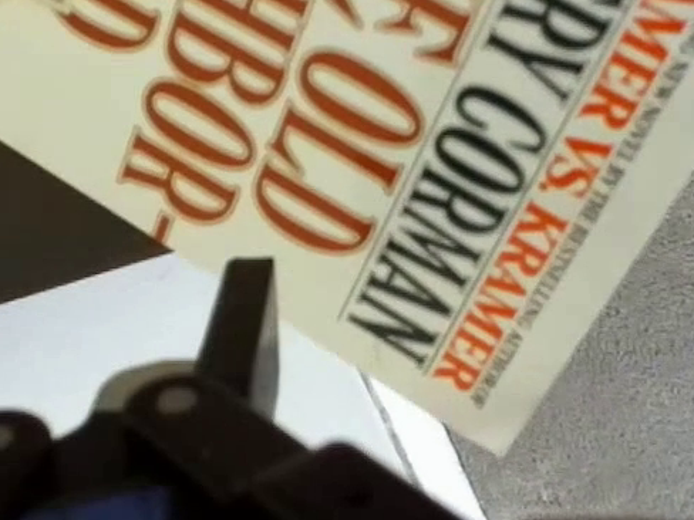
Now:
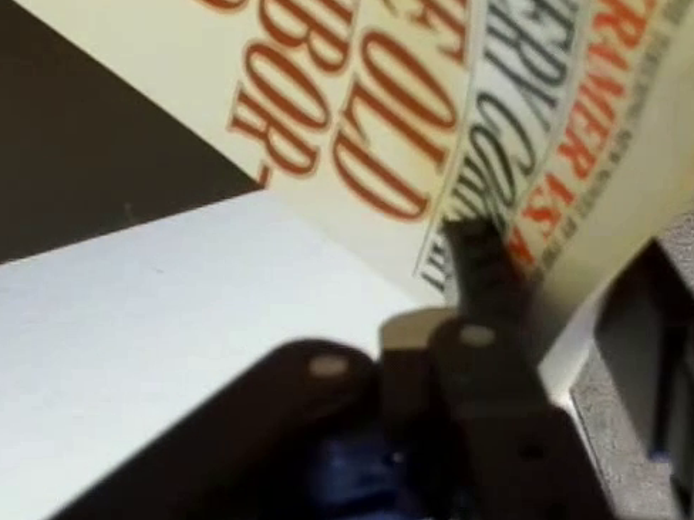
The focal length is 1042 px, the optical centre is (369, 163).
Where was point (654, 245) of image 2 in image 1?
moved
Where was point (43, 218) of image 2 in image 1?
out of view
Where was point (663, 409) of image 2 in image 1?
on the gripper
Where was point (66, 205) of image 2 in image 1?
out of view
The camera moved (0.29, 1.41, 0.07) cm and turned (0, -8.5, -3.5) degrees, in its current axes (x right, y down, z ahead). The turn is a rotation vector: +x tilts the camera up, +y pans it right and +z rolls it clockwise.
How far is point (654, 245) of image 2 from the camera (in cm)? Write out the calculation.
Match in image 1: it moved, so can't triangulate
Depth by eye ≈ 15.5 cm
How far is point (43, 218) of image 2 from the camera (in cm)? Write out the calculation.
Match in image 1: out of view, so can't triangulate
Depth by eye ≈ 28.1 cm
